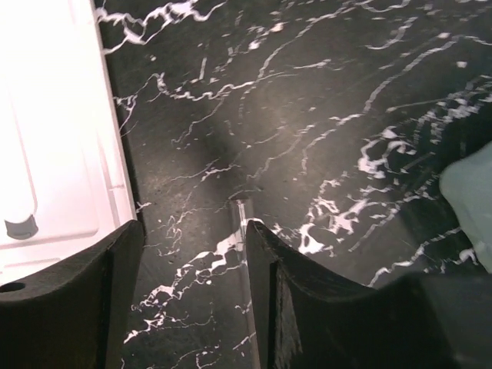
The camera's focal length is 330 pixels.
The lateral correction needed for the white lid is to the left.
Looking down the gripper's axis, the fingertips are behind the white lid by four inches.
